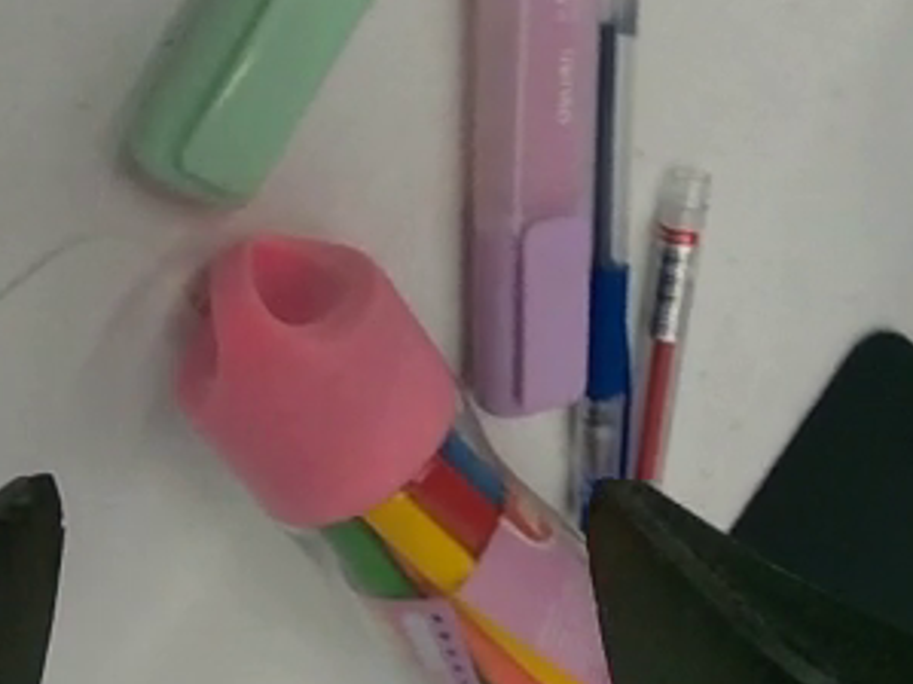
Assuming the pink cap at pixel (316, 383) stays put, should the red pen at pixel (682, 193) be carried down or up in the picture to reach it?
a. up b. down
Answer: b
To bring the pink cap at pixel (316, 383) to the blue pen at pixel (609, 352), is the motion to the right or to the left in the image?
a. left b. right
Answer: b
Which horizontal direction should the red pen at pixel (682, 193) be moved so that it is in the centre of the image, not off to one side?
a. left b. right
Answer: a
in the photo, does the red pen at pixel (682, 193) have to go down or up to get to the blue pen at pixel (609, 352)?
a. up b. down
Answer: b
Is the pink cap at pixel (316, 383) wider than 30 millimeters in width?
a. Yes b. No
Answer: a
